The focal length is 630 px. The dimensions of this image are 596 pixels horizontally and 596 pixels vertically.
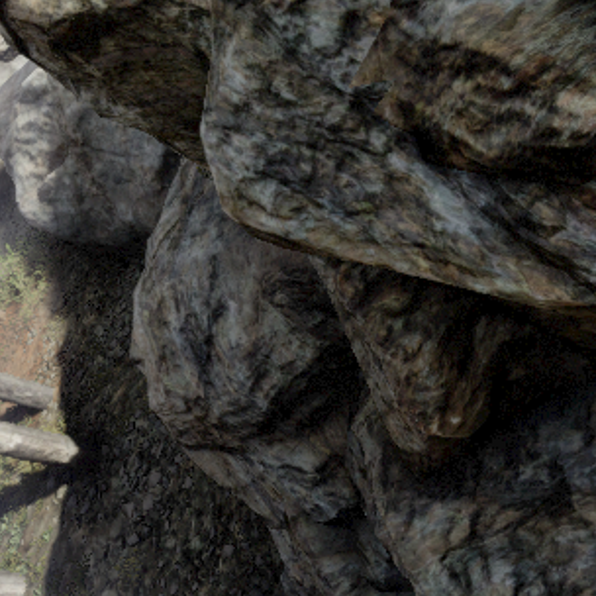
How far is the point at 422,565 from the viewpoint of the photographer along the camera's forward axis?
3124 millimetres

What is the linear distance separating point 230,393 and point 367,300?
293 centimetres

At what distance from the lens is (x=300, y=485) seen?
5473 mm

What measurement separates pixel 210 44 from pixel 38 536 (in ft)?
36.5

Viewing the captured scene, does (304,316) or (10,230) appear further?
(10,230)

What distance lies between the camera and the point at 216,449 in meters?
6.25

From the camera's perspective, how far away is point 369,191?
1.54 meters

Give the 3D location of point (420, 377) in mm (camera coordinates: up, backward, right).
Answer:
(-326, -2712, 538)

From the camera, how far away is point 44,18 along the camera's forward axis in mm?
2036

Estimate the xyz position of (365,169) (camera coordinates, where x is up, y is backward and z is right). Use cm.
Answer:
(32, -152, 17)

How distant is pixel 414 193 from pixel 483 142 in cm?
26

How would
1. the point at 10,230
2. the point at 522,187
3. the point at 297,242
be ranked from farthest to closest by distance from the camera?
the point at 10,230 > the point at 297,242 > the point at 522,187

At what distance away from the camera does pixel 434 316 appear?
272 cm

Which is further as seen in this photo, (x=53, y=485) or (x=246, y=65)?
(x=53, y=485)

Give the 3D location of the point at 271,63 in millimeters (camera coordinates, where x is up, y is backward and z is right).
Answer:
(595, -1535, -63)

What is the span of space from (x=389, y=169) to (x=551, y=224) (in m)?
0.42

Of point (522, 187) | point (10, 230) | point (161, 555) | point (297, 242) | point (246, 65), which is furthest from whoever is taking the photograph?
point (10, 230)

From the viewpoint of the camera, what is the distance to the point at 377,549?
5.18 m

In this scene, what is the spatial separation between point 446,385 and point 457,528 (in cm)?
78

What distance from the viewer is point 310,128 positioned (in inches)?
61.2

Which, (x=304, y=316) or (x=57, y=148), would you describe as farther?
(x=57, y=148)

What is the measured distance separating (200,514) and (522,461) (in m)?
6.65

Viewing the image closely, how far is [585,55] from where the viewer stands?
1.08m
